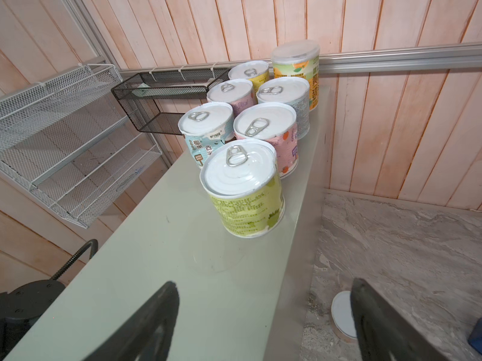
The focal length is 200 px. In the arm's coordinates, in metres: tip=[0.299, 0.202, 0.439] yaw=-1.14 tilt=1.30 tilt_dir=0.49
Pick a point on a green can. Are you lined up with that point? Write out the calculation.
Green can: at (245, 190)
Going straight down, the gripper lands: below the picture
Gap right in the picture ≈ -0.014 m
Gap up in the picture ≈ 0.081 m
Picture right, in the arm's axes = (cos(yaw), sin(yaw)) = (cos(-1.14), sin(-1.14)) = (0.418, -0.909)
Picture up, in the arm's axes = (-sin(yaw), cos(yaw)) = (0.909, 0.418)
Move = gap right × picture right + gap up × picture up = -0.014 × (0.418, -0.909) + 0.081 × (0.909, 0.418) = (0.068, 0.047) m
New position = tip + move = (0.299, 0.202) + (0.068, 0.047) = (0.367, 0.249) m
Distance to move = √(0.068² + 0.047²) = 0.083 m
Lined up (within 0.02 m)? 0.083 ≥ 0.02, so no
